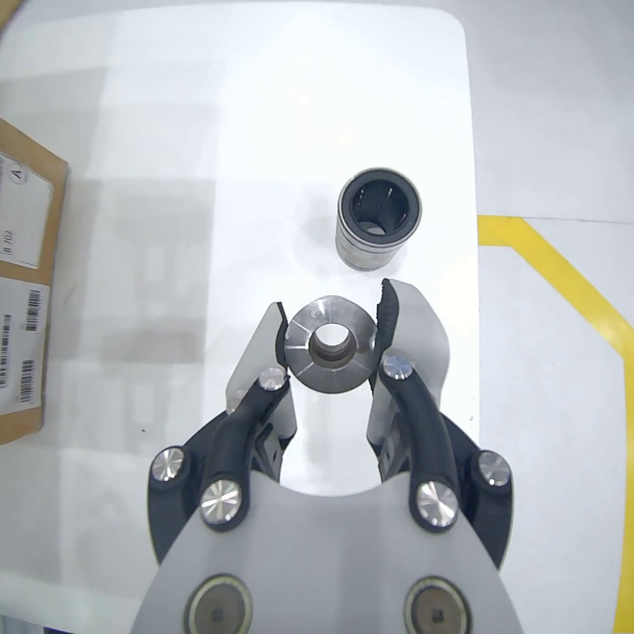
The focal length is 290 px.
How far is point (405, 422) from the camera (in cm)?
7.4
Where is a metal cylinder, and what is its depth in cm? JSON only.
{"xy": [379, 205], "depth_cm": 21.0}
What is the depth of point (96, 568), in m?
0.216
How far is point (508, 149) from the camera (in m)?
0.897
